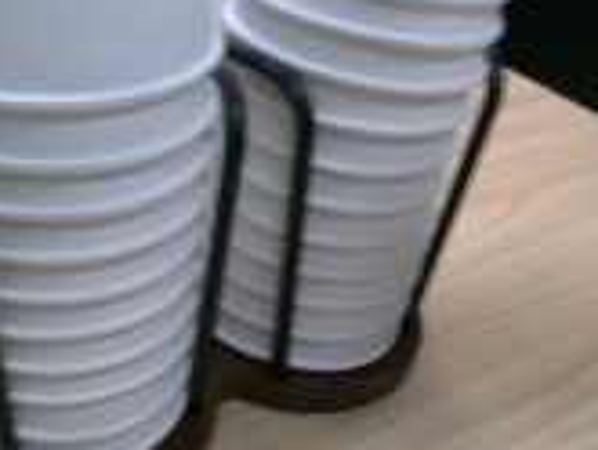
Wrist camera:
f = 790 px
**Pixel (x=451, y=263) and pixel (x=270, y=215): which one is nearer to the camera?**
Pixel (x=270, y=215)

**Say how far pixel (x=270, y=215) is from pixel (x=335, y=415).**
Approx. 8.5 centimeters

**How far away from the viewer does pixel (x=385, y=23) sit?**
Approx. 22.6 centimeters

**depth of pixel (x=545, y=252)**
Approx. 41.8 centimeters

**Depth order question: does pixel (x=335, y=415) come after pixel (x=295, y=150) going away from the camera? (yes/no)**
Yes

